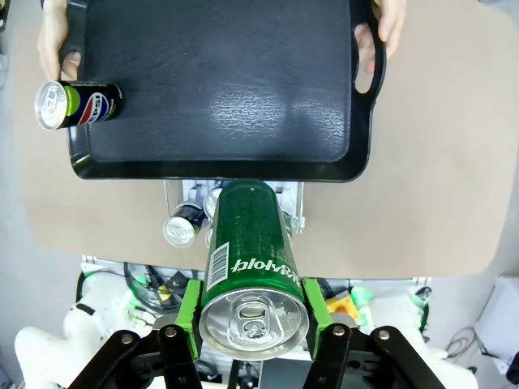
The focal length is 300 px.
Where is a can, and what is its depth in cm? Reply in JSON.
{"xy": [255, 315], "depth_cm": 11.3}
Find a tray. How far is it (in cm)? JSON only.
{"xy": [238, 89], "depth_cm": 32.8}
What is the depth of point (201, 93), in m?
0.33
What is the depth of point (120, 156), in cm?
37.1
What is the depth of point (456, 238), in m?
0.53
